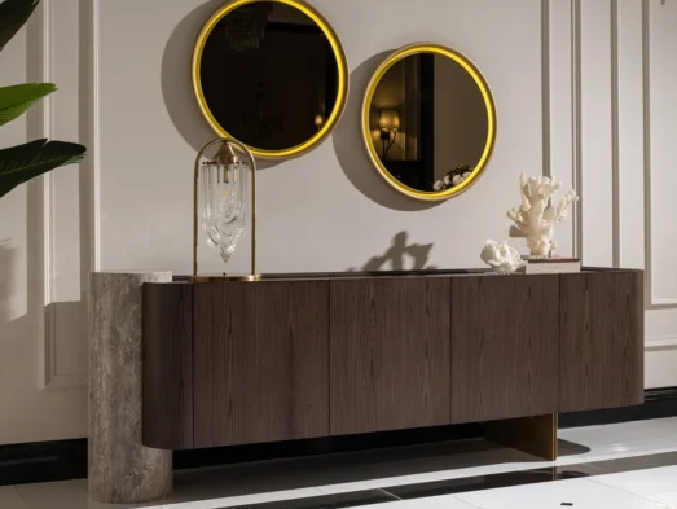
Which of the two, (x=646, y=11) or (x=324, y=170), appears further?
(x=646, y=11)

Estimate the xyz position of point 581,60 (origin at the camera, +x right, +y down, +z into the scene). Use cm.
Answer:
(115, -92, 453)

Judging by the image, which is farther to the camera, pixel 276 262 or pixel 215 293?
pixel 276 262

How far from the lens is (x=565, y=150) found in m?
4.51

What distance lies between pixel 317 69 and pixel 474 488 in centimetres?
177

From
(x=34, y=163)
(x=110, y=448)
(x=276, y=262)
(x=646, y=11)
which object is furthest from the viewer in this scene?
(x=646, y=11)

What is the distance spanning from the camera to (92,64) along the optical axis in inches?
142

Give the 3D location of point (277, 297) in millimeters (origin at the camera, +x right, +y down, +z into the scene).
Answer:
(-206, 145, 3265)

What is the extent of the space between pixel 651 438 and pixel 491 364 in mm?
1093

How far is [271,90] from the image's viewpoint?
384 cm

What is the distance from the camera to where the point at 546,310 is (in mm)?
3721

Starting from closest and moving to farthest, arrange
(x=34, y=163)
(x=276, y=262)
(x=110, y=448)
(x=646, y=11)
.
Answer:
(x=34, y=163) → (x=110, y=448) → (x=276, y=262) → (x=646, y=11)

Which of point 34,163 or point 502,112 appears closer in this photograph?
point 34,163

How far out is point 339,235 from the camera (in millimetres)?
4031

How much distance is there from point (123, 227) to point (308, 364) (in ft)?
3.07

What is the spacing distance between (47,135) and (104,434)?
1.13 metres

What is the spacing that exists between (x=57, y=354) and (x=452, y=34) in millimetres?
2158

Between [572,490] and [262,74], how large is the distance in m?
1.96

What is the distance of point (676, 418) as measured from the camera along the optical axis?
186 inches

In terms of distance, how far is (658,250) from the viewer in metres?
4.75

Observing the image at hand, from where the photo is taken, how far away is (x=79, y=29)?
3597 millimetres

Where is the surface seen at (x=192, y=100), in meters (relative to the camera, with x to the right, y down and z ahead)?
(-0.58, -0.61, 3.78)

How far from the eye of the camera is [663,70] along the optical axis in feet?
15.6
